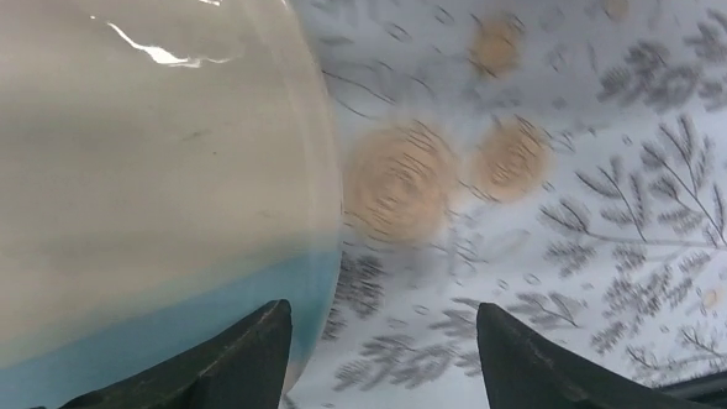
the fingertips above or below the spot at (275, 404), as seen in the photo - above
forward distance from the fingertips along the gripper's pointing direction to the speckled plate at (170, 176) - 0.019 meters
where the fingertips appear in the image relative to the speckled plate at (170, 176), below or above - below
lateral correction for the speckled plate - left
